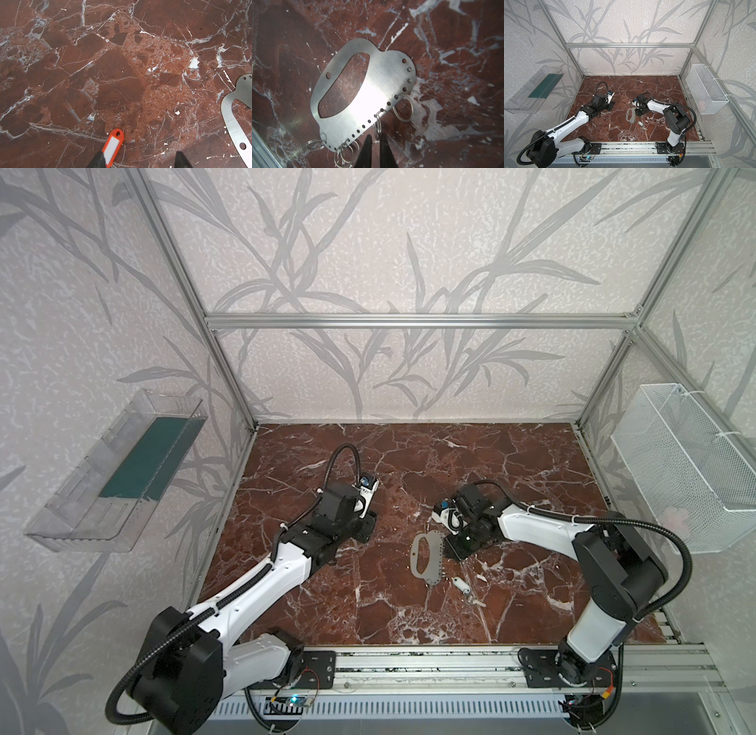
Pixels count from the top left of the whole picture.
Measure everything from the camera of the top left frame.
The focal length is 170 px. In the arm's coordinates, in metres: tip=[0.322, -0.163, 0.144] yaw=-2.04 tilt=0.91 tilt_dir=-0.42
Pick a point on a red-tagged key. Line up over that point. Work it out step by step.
Red-tagged key: pixel (113, 147)
Where the gripper would land: (144, 156)
Error right in the picture ~ -0.041 m
Error up in the picture ~ 0.010 m
Picture right, in the arm's axes = (cos(yaw), sin(yaw)) = (cos(-2.04), sin(-2.04)) = (-0.452, -0.892)
Picture up, in the arm's axes = (-sin(yaw), cos(yaw)) = (0.892, -0.452)
Move = error right * picture right + error up * picture up = -0.041 * (-0.452, -0.892) + 0.010 * (0.892, -0.452) = (0.027, 0.032) m
Goal = tip + move = (0.322, -0.163) + (0.027, 0.032) = (0.349, -0.131) m
Length of the move = sqrt(0.027**2 + 0.032**2) = 0.042 m
Lined up already (within 0.02 m)? 0.042 >= 0.02, so no
